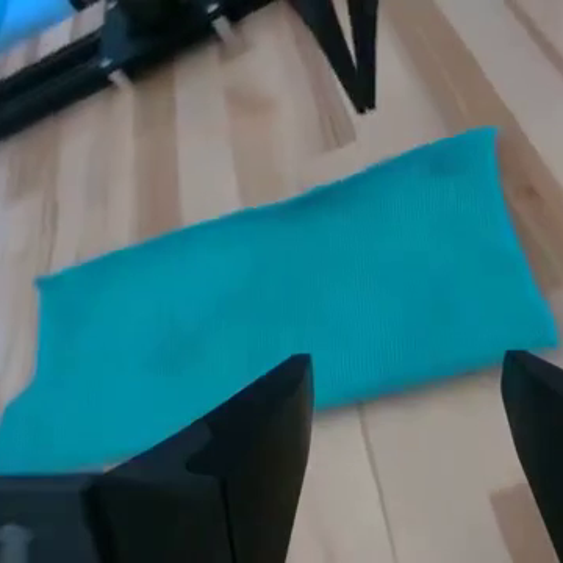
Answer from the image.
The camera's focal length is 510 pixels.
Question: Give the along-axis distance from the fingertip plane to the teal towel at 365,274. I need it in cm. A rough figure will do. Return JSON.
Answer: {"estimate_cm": 16}

